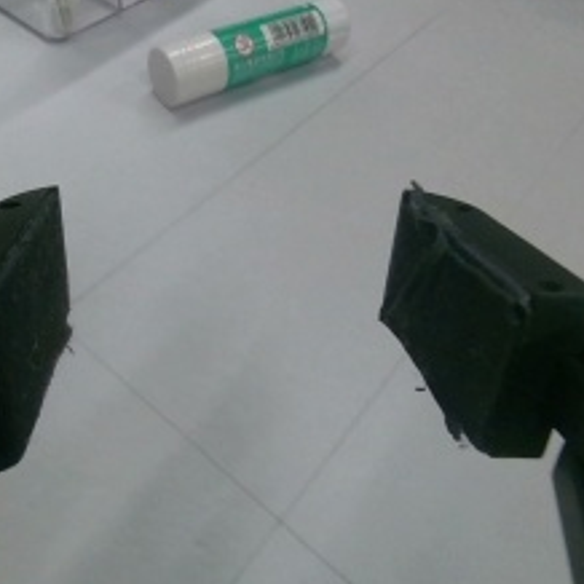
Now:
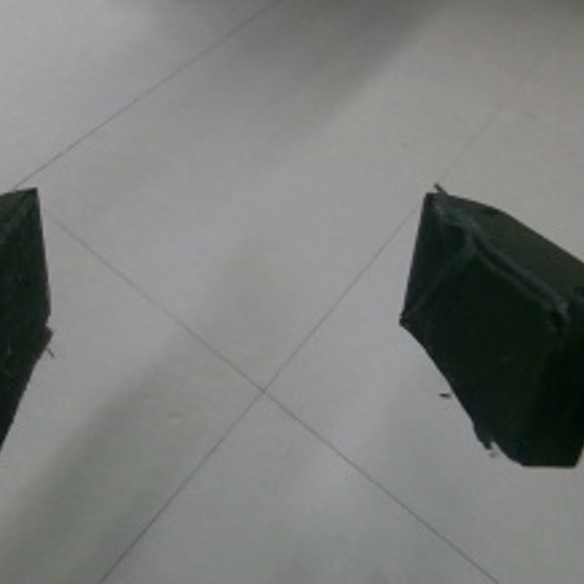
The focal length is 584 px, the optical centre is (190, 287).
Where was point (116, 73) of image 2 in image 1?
[145, 205]
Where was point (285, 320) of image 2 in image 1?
[300, 450]
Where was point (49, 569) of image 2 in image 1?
out of view
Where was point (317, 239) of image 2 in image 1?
[328, 370]
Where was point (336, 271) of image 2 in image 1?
[346, 402]
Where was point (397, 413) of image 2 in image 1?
[404, 544]
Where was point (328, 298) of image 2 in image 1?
[339, 429]
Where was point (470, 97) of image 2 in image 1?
hidden
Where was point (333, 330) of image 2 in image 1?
[344, 461]
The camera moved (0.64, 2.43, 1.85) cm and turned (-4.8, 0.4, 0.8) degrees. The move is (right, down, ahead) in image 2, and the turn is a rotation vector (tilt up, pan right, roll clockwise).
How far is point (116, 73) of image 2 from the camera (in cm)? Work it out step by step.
Same point in image 1: (145, 205)
Lens distortion: small
Corrected for the turn = (145, 205) rotated by (4.8, -0.4, -0.8) degrees = (139, 155)
Parallax in y = 155 - 73 = 82 px
Pixels from centre = 155 - 287 = -132 px
Depth = (focal length * move down - pixels from centre * move ahead) / parallax = (584 * 2.43 - (-132) * 1.85) / 82 = (1419.12 - (-244.2)) / 82 = 1663.32 / 82 = 20.3 cm
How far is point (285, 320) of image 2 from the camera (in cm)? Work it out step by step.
Same point in image 1: (300, 450)
Lens distortion: small
Corrected for the turn = (300, 450) rotated by (4.8, -0.4, -0.8) degrees = (296, 397)
Parallax in y = 397 - 320 = 77 px
Pixels from centre = 397 - 287 = 110 px
Depth = (focal length * move down - pixels from centre * move ahead) / parallax = (584 * 2.43 - 110 * 1.85) / 77 = (1419.12 - 203.5) / 77 = 1215.62 / 77 = 15.8 cm
